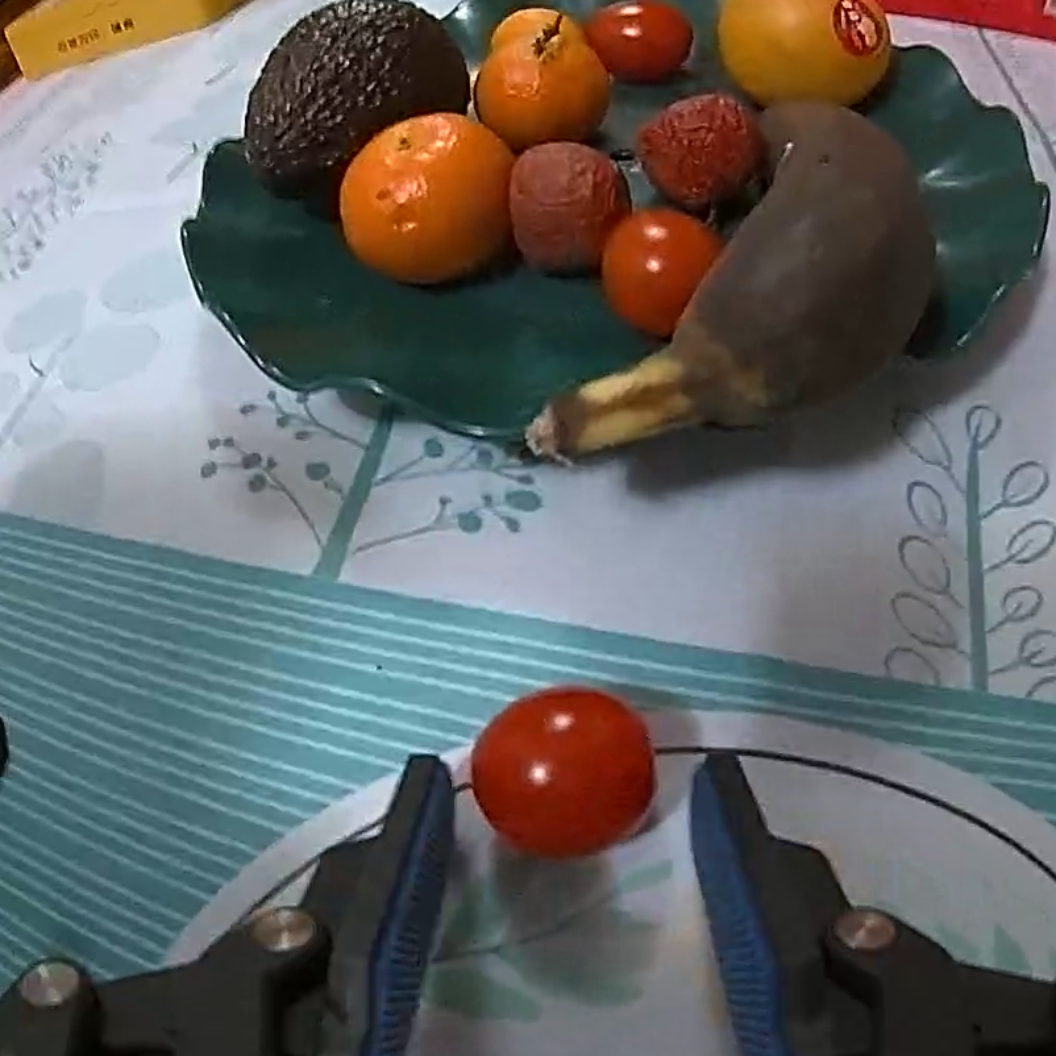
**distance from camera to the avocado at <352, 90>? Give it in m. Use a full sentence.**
The avocado at <352, 90> appears at a camera distance of 0.181 m.

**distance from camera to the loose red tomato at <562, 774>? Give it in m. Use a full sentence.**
The loose red tomato at <562, 774> appears at a camera distance of 0.111 m.

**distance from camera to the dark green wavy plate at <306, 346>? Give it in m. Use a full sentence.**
The dark green wavy plate at <306, 346> appears at a camera distance of 0.165 m.

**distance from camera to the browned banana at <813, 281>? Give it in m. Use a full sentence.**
The browned banana at <813, 281> appears at a camera distance of 0.118 m.

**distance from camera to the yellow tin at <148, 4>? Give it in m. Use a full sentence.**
The yellow tin at <148, 4> appears at a camera distance of 0.355 m.

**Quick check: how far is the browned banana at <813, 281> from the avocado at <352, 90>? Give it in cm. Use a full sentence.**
Measured point to point, the browned banana at <813, 281> and the avocado at <352, 90> are 14.1 cm apart.

